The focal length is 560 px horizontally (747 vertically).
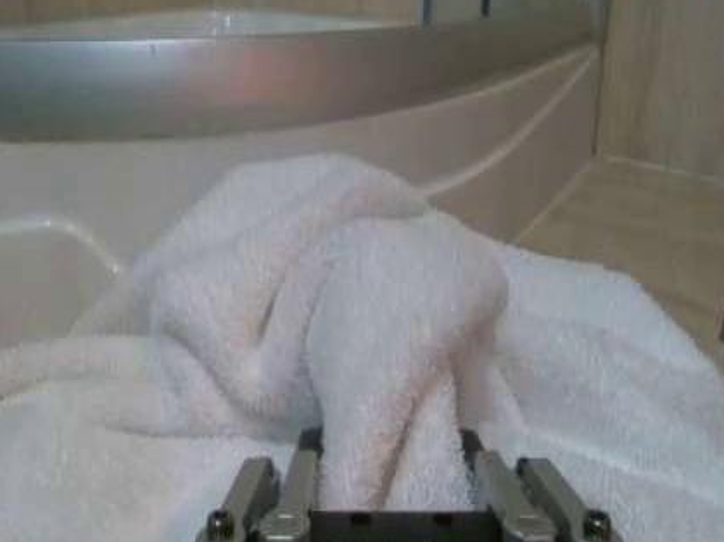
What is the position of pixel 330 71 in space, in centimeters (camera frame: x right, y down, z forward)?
(-2.7, -13.1, 49.1)

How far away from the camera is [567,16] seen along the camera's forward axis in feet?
2.544

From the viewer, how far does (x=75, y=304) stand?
48.3 cm

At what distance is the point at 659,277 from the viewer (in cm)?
63.2

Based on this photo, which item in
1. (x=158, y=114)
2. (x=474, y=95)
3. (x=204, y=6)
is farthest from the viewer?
(x=204, y=6)

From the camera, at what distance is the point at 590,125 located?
0.916 metres

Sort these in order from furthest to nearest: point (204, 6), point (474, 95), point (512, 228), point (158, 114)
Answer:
point (204, 6) → point (512, 228) → point (474, 95) → point (158, 114)

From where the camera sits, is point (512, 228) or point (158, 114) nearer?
point (158, 114)

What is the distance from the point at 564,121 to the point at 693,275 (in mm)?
247

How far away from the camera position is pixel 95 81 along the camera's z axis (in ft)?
1.491

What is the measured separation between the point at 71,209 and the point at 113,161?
0.156 ft

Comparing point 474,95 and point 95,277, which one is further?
point 474,95

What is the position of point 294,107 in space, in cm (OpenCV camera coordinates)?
(-5.8, -10.6, 48.4)

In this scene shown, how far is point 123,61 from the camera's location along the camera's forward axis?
1.482 ft

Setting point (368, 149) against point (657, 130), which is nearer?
point (368, 149)

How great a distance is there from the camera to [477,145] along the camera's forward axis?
0.594 metres

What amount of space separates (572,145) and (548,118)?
0.128 m

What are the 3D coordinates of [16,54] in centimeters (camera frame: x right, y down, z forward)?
(-27.8, -13.1, 45.2)

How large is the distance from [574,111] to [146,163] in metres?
0.625

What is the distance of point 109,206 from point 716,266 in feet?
2.128

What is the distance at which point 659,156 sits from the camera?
90.6 cm

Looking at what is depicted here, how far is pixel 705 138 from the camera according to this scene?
862 mm

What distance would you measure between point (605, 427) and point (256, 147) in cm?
33.9
